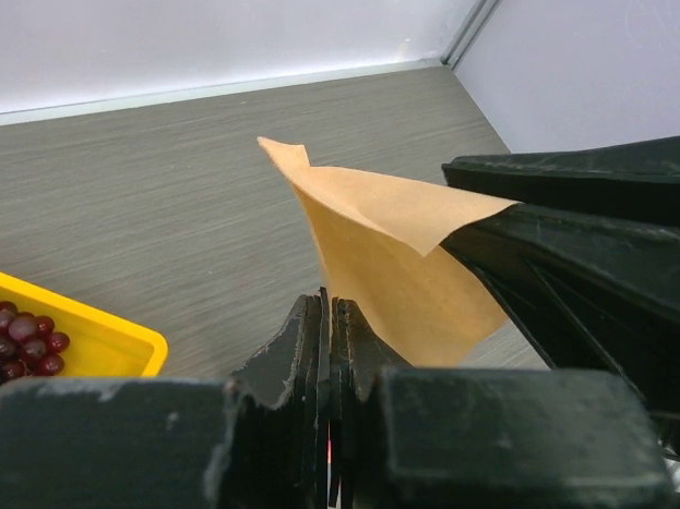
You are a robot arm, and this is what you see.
Would you say pixel (433, 432) is behind pixel (582, 76), depth-wise, from the camera's view? (yes/no)
no
the camera and pixel (349, 452) less than 8.8cm apart? (yes/no)
yes
What's the camera's distance to pixel (132, 291)?
The camera is 46.8cm from pixel (132, 291).
How far into the scene is pixel (390, 228), counting from the camera?
Depth: 12.0cm.
How far is pixel (310, 52) from where the picture was taken?
Its depth is about 68.7cm.
What's the range from the camera to pixel (191, 108)?
Estimated at 60.6cm.
Could you work out the distance between pixel (310, 52) and pixel (349, 452)?
About 72.4cm apart.
Determine the distance from pixel (433, 432) to pixel (582, 76).
Close to 80.1cm.
